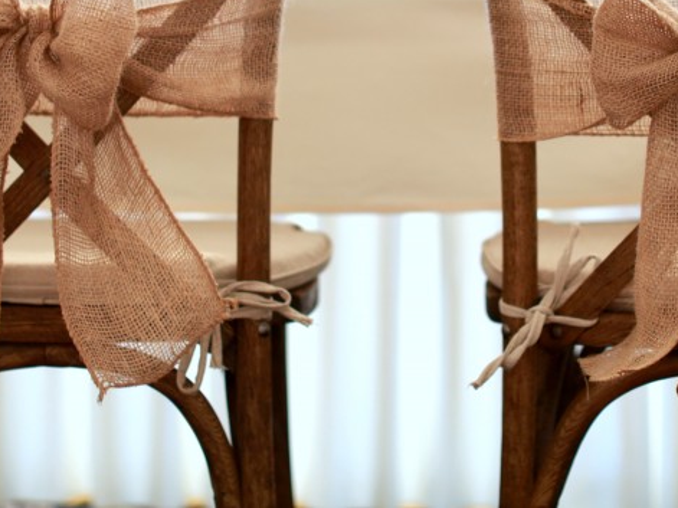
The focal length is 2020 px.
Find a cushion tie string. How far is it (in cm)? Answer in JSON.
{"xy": [543, 310], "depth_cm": 160.2}
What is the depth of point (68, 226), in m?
1.52
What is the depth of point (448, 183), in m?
1.98
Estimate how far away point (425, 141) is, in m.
1.98
